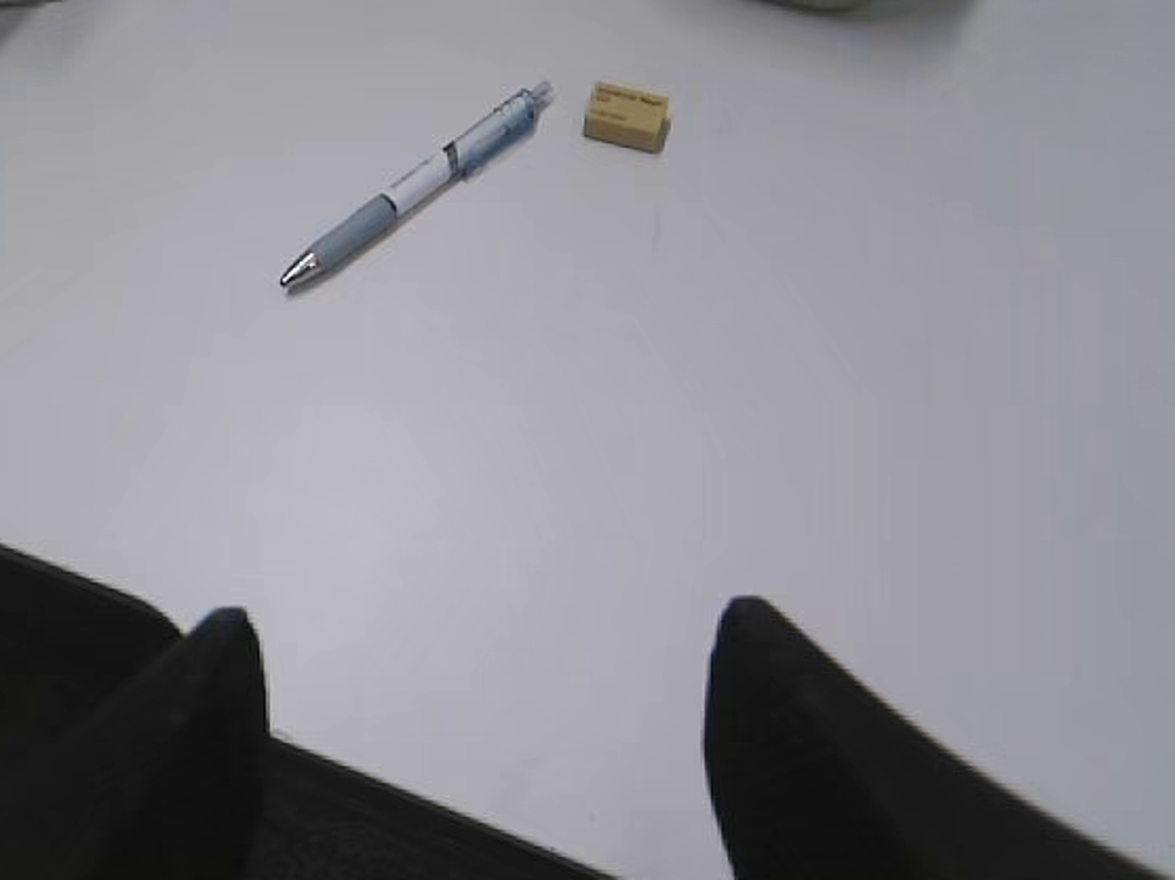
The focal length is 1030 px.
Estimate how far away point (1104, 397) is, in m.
0.382
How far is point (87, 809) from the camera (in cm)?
7.9
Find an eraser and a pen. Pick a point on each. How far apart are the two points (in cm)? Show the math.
Eraser: at (629, 117), depth ≈ 42.5 cm
Pen: at (511, 121), depth ≈ 42.6 cm
Offset across the image ≈ 4.8 cm
Depth offset = 42.6 - 42.5 = 0.1 cm
Straight-line distance = √(offset across the image² + depth offset²) = √(4.8² + 0.1²) = 4.8 cm
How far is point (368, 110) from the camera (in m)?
0.435
